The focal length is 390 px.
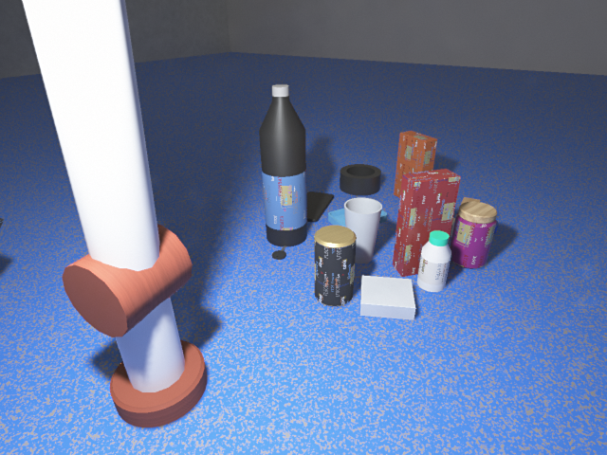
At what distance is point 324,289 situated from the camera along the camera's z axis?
628 mm

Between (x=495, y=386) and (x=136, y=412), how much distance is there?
1.453ft

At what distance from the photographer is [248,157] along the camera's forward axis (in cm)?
130.6

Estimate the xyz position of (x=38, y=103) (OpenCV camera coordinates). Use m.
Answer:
(-1.467, -0.685, 2.160)

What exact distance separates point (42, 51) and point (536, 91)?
8.402ft

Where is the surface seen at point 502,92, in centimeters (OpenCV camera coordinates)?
(113.3, -77.1, 222.7)

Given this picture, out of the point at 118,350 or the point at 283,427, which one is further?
the point at 118,350

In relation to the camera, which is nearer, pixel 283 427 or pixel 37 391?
pixel 283 427

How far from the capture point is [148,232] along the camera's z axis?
378 millimetres

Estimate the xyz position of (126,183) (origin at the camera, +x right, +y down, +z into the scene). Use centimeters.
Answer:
(-15.3, -3.8, 33.8)

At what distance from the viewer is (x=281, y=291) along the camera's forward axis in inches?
26.84

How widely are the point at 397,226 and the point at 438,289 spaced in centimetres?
12.9

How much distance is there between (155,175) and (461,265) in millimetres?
895

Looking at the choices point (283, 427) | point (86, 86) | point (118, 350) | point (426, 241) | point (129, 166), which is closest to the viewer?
point (86, 86)

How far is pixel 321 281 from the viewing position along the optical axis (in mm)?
624

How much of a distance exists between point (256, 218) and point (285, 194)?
0.192 meters

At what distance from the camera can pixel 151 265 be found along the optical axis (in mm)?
395

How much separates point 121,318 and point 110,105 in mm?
196

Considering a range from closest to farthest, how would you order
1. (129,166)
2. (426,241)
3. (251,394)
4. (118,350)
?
(129,166) → (251,394) → (118,350) → (426,241)

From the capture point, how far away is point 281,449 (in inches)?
17.17

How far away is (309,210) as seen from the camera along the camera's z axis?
0.935m

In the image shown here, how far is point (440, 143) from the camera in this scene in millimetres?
1408

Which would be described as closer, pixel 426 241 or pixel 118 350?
pixel 118 350
